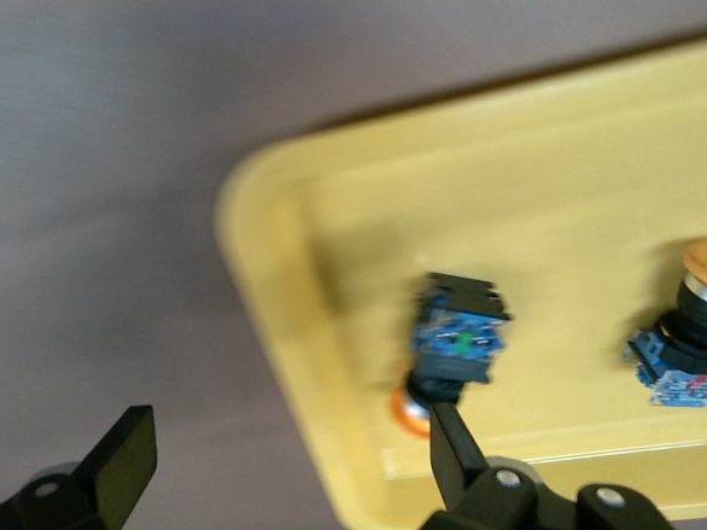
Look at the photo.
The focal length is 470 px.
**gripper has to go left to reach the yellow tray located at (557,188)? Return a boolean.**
False

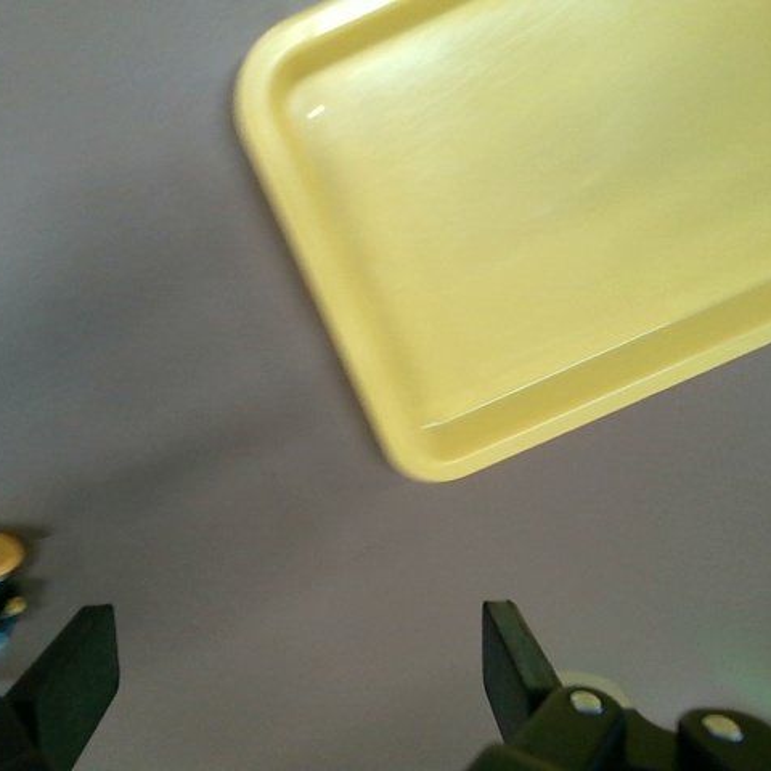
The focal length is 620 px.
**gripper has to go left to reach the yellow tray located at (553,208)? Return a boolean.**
False

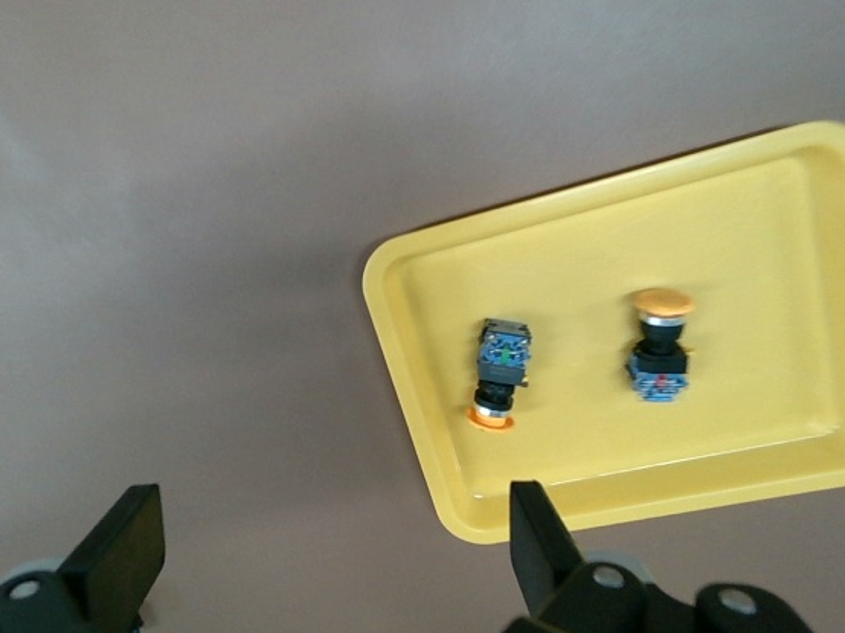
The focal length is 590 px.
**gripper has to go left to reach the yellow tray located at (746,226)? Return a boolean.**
False

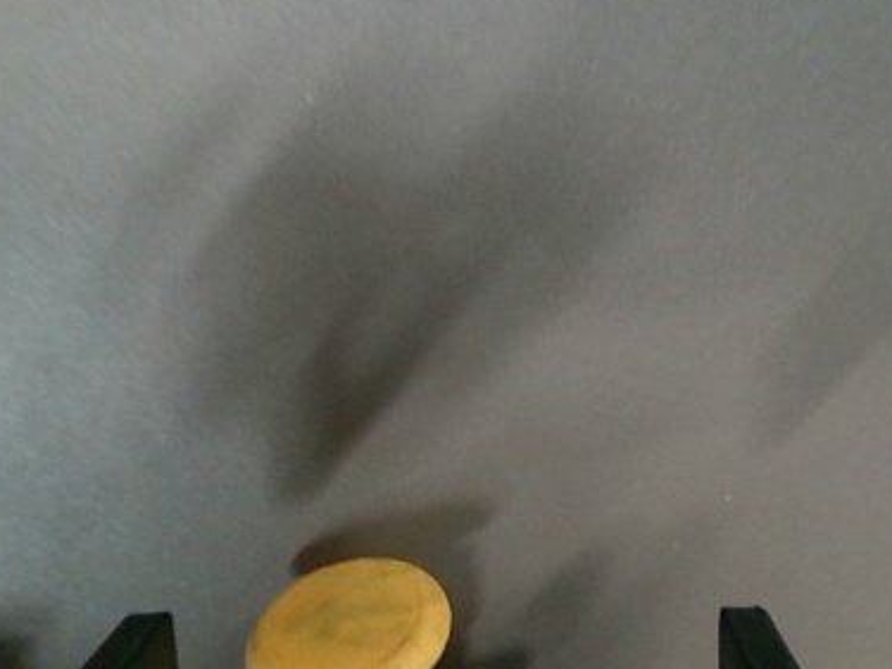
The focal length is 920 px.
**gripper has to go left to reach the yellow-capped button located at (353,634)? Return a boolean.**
True

